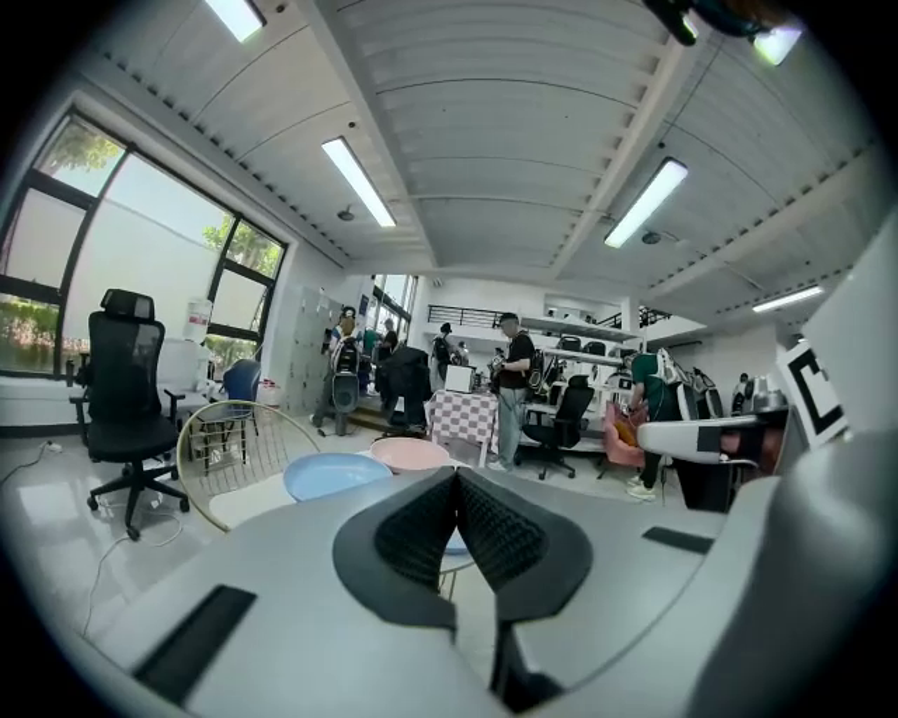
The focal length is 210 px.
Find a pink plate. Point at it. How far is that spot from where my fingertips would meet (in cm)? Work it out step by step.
Where the fingertips would meet: at (467, 462), depth ≈ 11.0 cm
Pink plate: at (403, 455), depth ≈ 65.2 cm
Ahead = object depth - fingertip depth = 65.2 - 11.0 = 54.2 cm
Right of the fingertips ≈ -16.8 cm
Down from the fingertips ≈ 24.0 cm
Total distance = √(ahead² + right² + down²) = √(54.2² + (-16.8)² + 24.0²) = 61.6 cm
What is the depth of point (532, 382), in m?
1.942
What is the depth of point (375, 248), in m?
3.191
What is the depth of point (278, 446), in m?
1.624
